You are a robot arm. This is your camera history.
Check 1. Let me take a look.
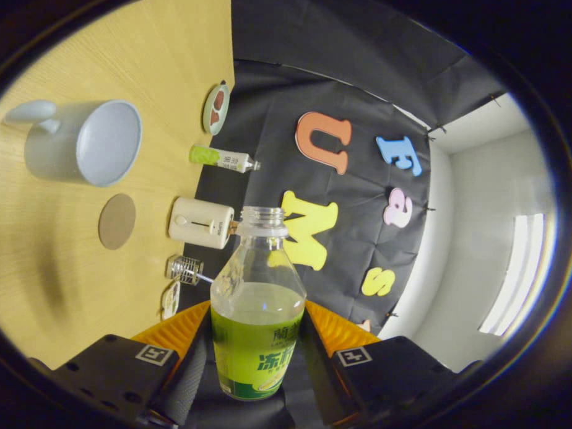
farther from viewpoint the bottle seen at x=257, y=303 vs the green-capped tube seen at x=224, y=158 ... green-capped tube
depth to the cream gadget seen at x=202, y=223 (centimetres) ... 49.6
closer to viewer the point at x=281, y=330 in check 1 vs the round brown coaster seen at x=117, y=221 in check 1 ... point at x=281, y=330 in check 1
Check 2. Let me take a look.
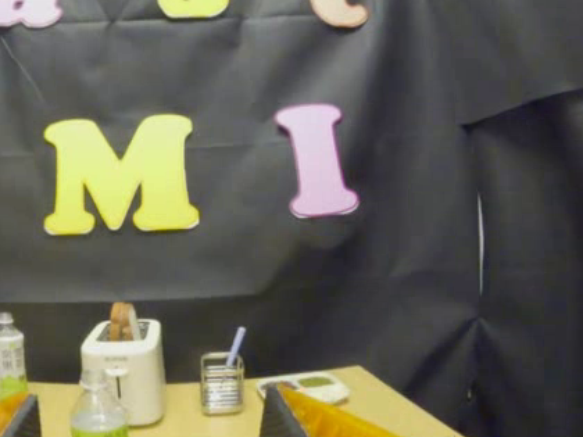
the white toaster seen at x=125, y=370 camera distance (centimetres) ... 60.8
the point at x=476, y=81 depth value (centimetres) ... 105.7
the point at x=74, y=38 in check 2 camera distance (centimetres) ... 92.0
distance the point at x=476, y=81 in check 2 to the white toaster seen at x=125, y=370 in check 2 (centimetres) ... 110.0
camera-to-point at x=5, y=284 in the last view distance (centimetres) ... 82.1
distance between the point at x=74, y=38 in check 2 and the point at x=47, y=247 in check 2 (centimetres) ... 59.7
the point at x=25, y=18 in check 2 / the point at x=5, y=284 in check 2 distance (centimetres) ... 77.9
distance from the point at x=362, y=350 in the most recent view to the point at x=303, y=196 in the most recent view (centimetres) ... 45.2
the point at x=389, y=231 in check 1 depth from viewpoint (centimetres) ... 102.9
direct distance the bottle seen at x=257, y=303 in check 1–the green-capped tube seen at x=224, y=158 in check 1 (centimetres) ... 49.9
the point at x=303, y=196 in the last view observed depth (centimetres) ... 103.4
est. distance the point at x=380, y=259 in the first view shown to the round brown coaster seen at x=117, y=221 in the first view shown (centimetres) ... 117.0
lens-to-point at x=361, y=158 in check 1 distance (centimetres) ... 93.0
